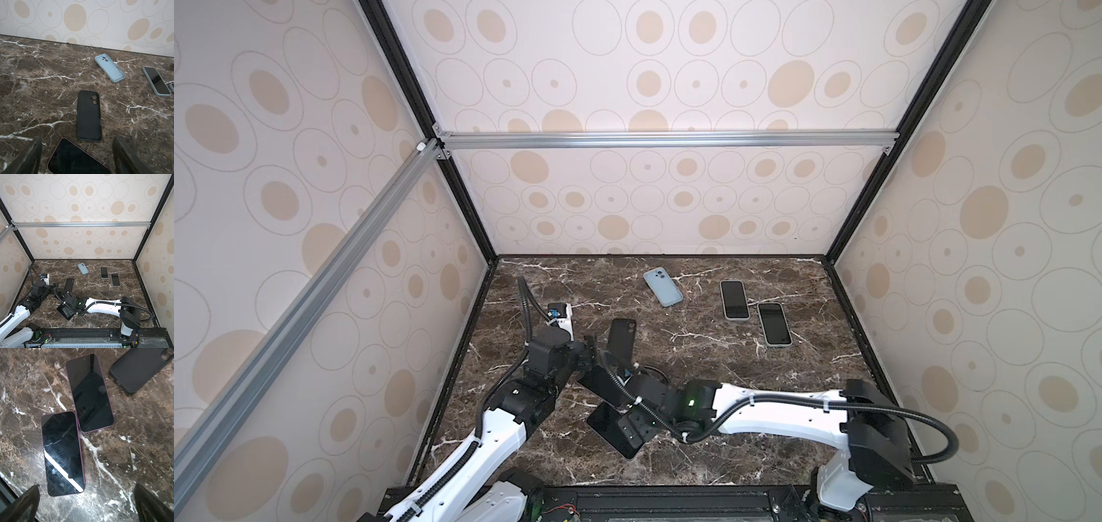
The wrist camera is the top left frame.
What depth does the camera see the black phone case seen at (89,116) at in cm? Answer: 30.6cm
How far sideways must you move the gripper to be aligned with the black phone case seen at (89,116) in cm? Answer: 4.3cm right
